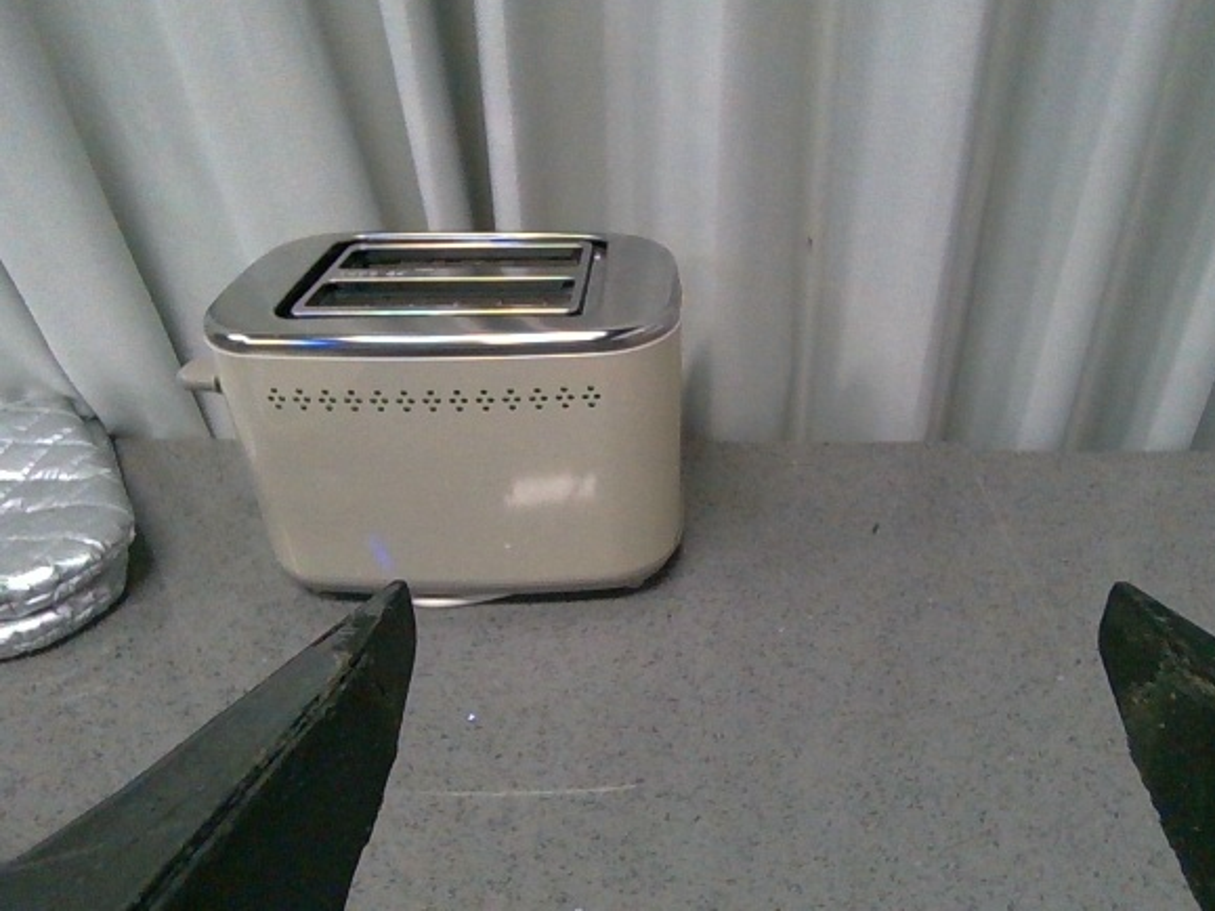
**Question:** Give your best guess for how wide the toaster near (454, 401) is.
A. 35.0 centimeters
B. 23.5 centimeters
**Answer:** B

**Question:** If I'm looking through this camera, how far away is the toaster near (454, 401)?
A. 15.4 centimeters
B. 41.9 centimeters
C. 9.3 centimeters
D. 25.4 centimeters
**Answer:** B

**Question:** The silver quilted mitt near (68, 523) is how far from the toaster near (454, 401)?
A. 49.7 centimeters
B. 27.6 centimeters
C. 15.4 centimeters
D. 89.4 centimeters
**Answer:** B

